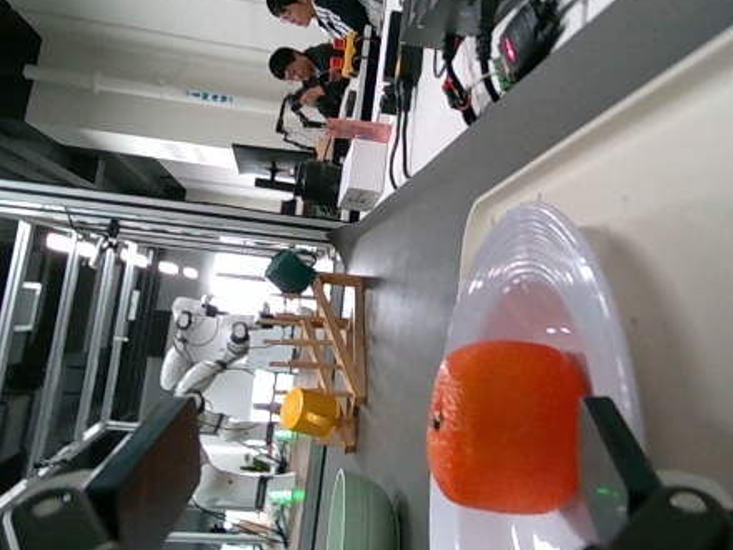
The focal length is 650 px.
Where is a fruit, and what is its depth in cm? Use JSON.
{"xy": [503, 417], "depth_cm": 24.0}
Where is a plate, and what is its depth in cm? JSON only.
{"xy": [537, 287], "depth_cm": 28.4}
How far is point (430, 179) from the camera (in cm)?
68.2
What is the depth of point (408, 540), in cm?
54.8
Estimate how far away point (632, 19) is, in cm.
28.5
